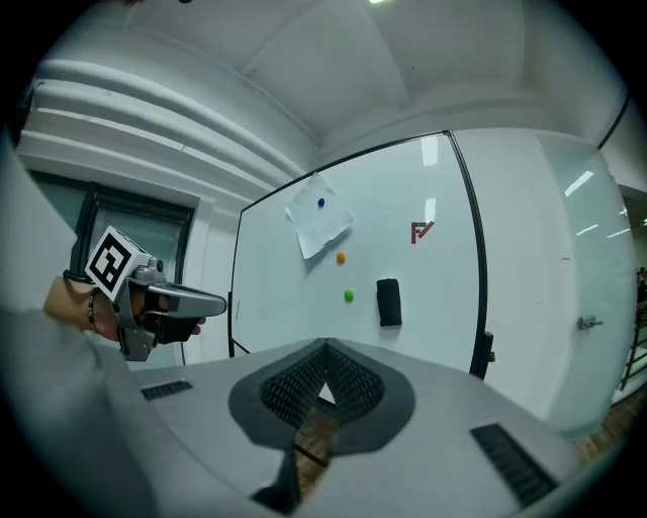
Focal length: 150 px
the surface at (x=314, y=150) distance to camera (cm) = 187.8
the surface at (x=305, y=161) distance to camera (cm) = 173.9
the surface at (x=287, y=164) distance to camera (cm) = 93.9
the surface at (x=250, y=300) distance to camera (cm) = 76.1
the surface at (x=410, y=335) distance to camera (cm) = 32.7
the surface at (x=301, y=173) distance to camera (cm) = 104.8
